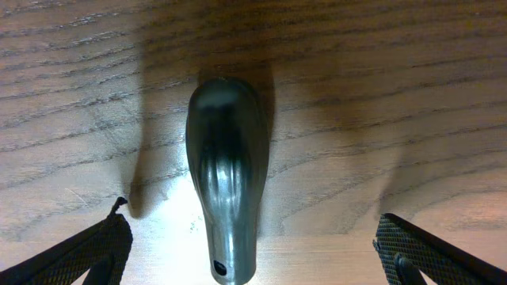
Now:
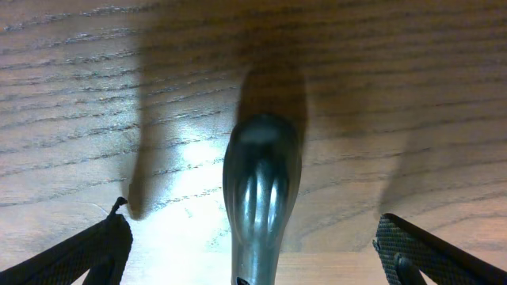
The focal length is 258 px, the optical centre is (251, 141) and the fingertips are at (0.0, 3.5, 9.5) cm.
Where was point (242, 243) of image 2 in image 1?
[212, 222]
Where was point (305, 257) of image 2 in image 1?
[289, 242]
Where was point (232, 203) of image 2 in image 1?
[196, 177]
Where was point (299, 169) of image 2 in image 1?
[265, 138]
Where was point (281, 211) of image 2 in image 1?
[247, 184]
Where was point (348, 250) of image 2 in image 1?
[335, 233]
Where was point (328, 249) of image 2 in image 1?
[312, 232]
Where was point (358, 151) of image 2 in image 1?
[334, 122]
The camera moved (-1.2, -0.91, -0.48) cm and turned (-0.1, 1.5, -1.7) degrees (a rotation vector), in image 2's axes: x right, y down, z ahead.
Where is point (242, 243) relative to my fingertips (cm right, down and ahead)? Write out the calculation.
Same point in image 1: (212, 222)
Lens distortion: small
Corrected for the turn = (212, 222) rotated by (0.1, -1.5, 1.7) degrees = (203, 221)
Disparity in x = 203 - 242 = -39 px
Pixels from centre = 203 - 251 = -48 px
Depth = (focal length * move right - pixels from centre * move ahead) / disparity = (258 * (-1.2) - (-48) * (-0.48)) / (-39) = (-309.6 - 23.04) / (-39) = -332.64 / (-39) = 8.5 cm
Right of the camera = (x - centre x) * depth / focal length = (242 - 251) * 8.5 / 258 = -0.3 cm
Down from the camera = (y - centre y) * depth / focal length = (243 - 141) * 8.5 / 258 = 3.4 cm
Offset = (right, down, depth) - fingertips = (-0.3, 3.4, 8.5) - (0.0, 3.5, 9.5) = (-0.3, -0.1, -1.0) cm
Would the fingertips close on that exact spot? yes
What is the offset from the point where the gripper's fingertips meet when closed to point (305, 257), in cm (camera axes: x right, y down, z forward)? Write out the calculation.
Same point in image 1: (289, 242)
Lens distortion: small
Corrected for the turn = (289, 242) rotated by (0.1, -1.5, 1.7) degrees = (279, 242)
Disparity in x = 279 - 305 = -26 px
Pixels from centre = 279 - 251 = 28 px
Depth = (focal length * move right - pixels from centre * move ahead) / disparity = (258 * (-1.2) - 28 * (-0.48)) / (-26) = (-309.6 - (-13.44)) / (-26) = -296.16 / (-26) = 11.4 cm
Right of the camera = (x - centre x) * depth / focal length = (305 - 251) * 11.4 / 258 = 2.4 cm
Down from the camera = (y - centre y) * depth / focal length = (257 - 141) * 11.4 / 258 = 5.1 cm
Offset = (right, down, depth) - fingertips = (2.4, 5.1, 11.4) - (0.0, 3.5, 9.5) = (2.4, 1.6, 1.9) cm
Would the fingertips close on that exact spot? no
